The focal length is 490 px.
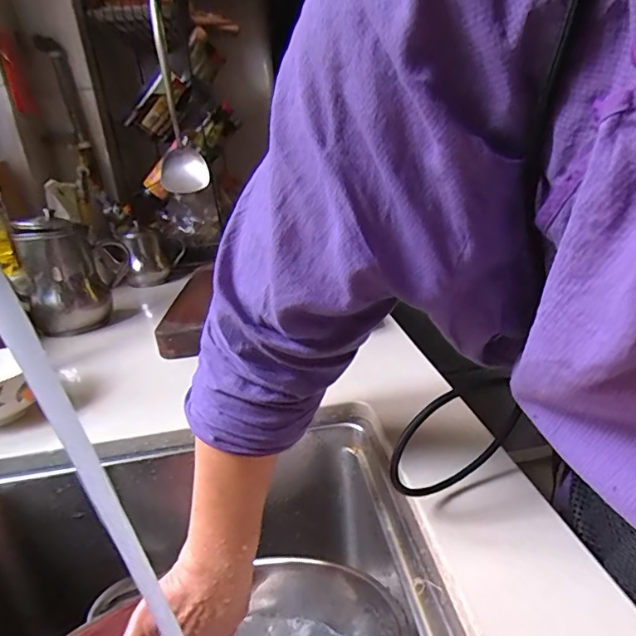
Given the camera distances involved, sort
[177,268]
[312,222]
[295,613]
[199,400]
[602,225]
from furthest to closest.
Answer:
[177,268] → [295,613] → [199,400] → [312,222] → [602,225]

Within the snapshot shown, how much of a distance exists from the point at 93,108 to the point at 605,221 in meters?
1.16

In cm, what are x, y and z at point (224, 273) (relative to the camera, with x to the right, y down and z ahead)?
(-6.1, -2.9, 32.3)

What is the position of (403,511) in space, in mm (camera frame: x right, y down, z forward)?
(65, 147, 367)

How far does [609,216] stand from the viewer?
158 millimetres

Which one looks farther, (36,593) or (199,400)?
(36,593)

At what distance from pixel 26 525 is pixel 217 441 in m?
0.28

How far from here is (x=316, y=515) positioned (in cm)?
52.2

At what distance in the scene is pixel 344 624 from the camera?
0.43 m

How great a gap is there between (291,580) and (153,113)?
0.93m

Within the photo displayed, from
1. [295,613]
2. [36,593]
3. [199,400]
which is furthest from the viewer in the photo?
[36,593]

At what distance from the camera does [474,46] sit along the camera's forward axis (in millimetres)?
180

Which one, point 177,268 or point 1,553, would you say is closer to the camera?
point 1,553

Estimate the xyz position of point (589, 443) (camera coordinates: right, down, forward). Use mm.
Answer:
(134, 62, 235)

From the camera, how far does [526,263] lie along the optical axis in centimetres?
25.8

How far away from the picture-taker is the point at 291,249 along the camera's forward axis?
0.860ft

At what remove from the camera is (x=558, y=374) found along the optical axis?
0.654ft

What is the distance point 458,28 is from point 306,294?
0.455ft

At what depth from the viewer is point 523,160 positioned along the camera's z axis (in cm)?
20.3

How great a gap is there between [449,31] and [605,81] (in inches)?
2.29

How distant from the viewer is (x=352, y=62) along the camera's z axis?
20.9 cm

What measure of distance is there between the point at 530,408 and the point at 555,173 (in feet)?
0.42

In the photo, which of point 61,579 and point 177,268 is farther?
point 177,268
